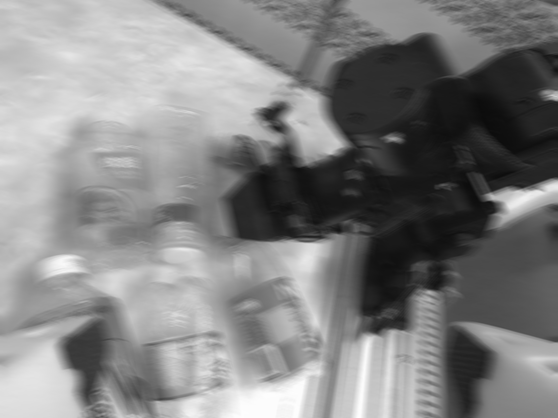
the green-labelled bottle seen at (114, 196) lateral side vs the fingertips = left
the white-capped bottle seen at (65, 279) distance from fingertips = 22.7 centimetres
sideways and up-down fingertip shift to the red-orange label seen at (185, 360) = left 6.6 centimetres / down 13.5 centimetres
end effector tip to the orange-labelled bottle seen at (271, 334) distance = 20.2 centimetres
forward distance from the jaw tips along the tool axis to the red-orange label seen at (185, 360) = 10.6 centimetres
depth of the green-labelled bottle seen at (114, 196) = 28.7 centimetres
